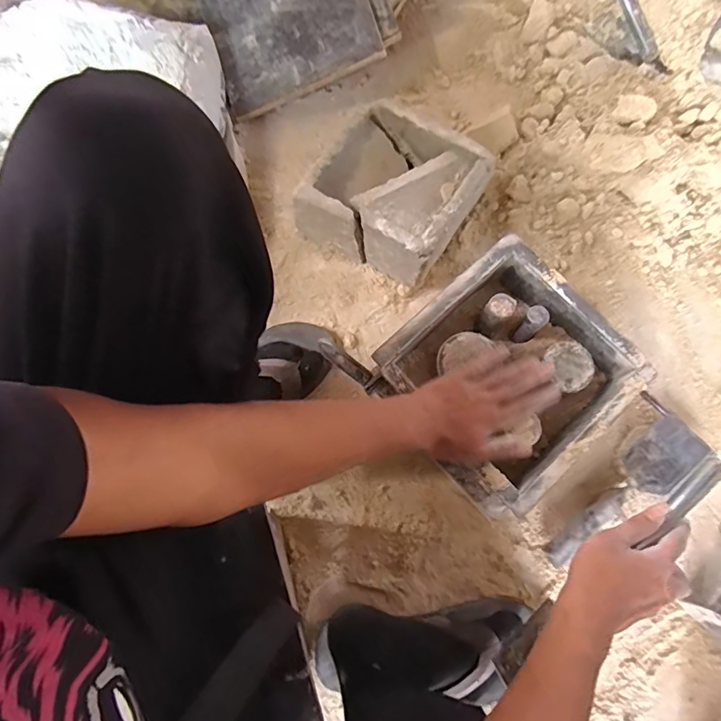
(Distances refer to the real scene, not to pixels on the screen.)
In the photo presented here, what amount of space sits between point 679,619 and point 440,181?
0.632m

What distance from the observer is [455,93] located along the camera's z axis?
31.64 inches

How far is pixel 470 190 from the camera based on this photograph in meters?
0.655

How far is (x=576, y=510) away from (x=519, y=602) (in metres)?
0.137

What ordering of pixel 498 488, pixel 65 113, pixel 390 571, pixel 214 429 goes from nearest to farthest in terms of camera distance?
1. pixel 65 113
2. pixel 214 429
3. pixel 498 488
4. pixel 390 571

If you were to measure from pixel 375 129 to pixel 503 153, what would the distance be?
20.1cm

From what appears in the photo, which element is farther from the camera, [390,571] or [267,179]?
[267,179]

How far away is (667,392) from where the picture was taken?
2.248 ft

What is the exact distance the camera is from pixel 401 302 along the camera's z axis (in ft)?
2.321

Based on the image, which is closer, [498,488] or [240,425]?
[240,425]

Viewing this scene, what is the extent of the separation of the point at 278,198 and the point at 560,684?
2.270ft

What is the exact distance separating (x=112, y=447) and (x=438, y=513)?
19.07 inches

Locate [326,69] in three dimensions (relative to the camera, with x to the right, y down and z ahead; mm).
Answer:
(-51, -434, 733)

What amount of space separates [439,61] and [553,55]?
182mm

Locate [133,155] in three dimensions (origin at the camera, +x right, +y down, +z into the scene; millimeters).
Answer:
(-104, -94, 227)

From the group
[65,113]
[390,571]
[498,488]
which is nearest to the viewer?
[65,113]

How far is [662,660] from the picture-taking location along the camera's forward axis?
0.599 metres

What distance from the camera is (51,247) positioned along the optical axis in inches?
9.24

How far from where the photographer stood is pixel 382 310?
70.6 cm

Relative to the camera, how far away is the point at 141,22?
68.7 cm

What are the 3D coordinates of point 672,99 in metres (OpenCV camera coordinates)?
(0.484, -0.404, 0.763)

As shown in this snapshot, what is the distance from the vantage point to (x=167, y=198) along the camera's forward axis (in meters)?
0.245

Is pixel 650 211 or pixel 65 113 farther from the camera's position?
pixel 650 211
